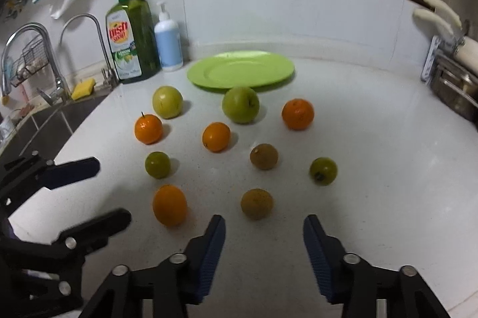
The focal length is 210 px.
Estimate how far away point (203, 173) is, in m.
0.215
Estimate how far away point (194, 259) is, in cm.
7.5
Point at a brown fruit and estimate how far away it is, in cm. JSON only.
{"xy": [257, 203], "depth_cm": 16.6}
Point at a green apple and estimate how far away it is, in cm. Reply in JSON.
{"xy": [240, 104], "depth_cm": 24.6}
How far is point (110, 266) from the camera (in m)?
0.134
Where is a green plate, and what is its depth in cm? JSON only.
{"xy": [240, 69], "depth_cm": 40.6}
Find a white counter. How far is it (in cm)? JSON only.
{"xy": [378, 142], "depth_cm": 25.5}
